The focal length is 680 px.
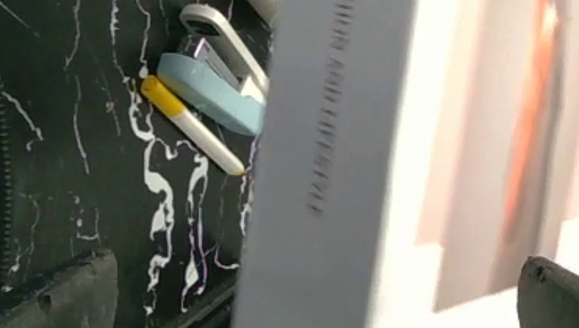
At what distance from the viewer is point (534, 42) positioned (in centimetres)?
19.4

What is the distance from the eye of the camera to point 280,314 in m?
0.164

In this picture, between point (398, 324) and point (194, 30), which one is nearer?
point (398, 324)

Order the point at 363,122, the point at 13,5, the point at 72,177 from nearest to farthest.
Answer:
1. the point at 363,122
2. the point at 13,5
3. the point at 72,177

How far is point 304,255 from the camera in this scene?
0.160 meters

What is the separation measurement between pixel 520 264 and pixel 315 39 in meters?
0.113

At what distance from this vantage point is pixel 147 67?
40.1 cm

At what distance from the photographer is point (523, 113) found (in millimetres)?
197

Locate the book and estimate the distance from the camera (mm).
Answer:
[409, 116], 149 mm

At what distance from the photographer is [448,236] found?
17.4cm

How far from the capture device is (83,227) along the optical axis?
0.381 m

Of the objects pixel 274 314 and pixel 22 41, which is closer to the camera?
pixel 274 314

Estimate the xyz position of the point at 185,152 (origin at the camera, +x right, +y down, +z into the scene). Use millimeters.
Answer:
(-67, -7, 450)

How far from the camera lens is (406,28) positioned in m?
0.145

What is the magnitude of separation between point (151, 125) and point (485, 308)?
265 mm

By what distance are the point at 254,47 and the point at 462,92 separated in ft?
1.135

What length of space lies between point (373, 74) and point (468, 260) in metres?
0.068

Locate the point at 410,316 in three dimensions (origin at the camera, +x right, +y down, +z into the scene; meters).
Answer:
(0.031, 0.038, 0.167)
